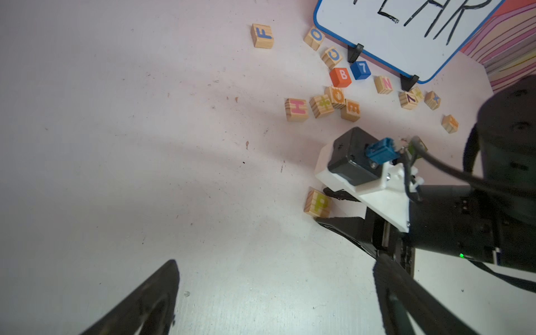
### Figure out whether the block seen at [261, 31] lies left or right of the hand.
left

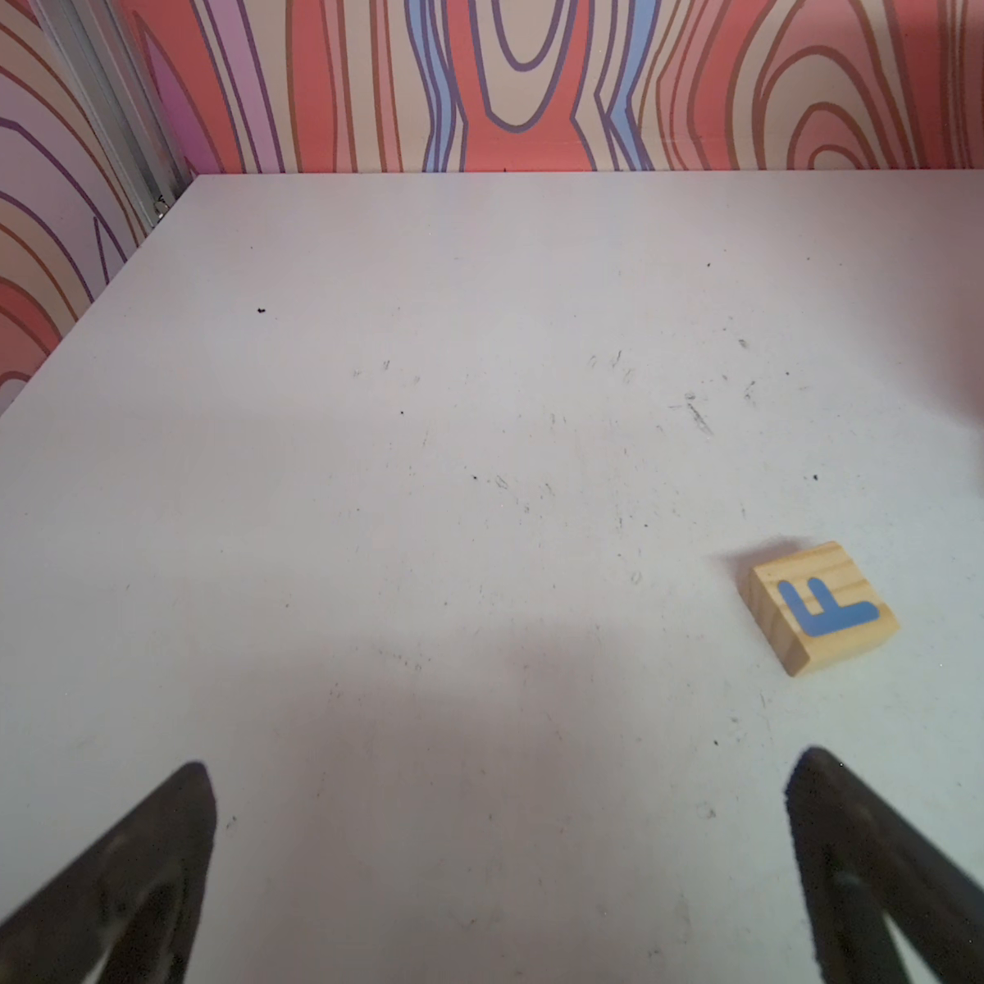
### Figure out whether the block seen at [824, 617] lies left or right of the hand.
right

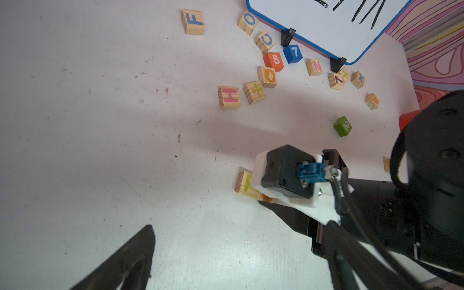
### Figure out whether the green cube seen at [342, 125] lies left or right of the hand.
right

